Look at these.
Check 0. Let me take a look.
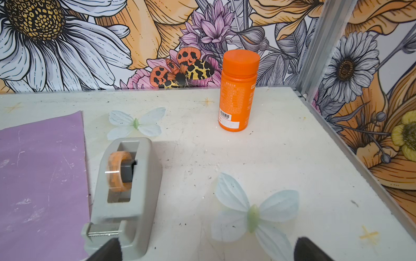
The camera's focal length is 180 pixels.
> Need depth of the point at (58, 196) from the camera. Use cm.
About 21.3 cm
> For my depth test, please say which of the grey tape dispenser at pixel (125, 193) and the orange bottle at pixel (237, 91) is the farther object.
The orange bottle
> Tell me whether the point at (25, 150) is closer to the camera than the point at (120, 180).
Nope
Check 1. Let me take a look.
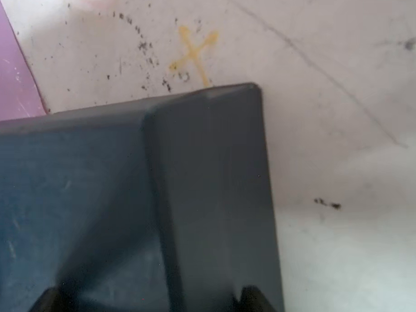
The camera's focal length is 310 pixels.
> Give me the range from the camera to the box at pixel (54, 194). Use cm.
About 8.0 cm
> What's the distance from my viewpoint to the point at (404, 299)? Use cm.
About 12.2 cm
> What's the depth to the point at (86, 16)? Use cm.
About 14.8 cm
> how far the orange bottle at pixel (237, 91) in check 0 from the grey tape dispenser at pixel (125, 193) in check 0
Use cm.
About 18.8 cm
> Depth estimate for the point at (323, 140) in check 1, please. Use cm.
About 11.8 cm
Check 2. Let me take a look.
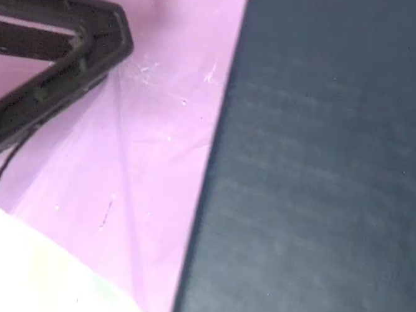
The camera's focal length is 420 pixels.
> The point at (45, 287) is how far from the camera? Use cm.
About 18.7 cm
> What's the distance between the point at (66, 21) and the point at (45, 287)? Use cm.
About 11.0 cm
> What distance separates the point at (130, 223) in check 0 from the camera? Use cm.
About 16.1 cm
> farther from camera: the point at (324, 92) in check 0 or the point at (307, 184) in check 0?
The point at (324, 92) in check 0
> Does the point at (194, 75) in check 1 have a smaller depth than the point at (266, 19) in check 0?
Yep
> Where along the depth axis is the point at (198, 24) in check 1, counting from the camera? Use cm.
About 12.4 cm
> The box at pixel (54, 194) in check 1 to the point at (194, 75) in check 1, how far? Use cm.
About 7.6 cm
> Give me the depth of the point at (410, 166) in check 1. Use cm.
About 10.9 cm
